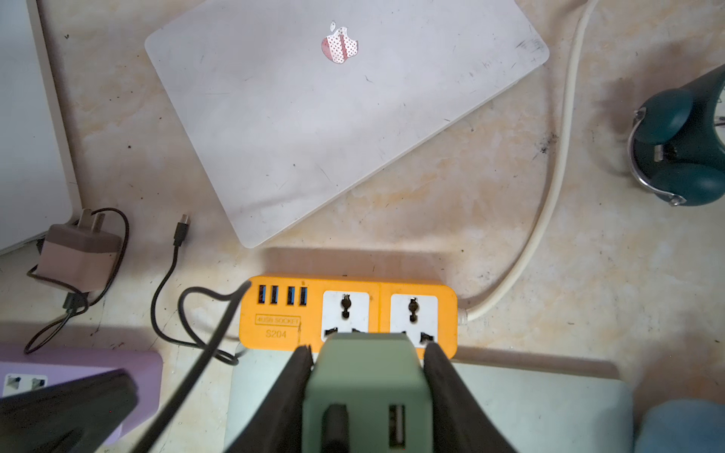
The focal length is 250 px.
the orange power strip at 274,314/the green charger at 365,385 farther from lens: the orange power strip
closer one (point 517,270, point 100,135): point 517,270
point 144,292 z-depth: 22.3 cm
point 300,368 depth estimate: 7.8 cm
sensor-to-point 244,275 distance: 22.1 cm
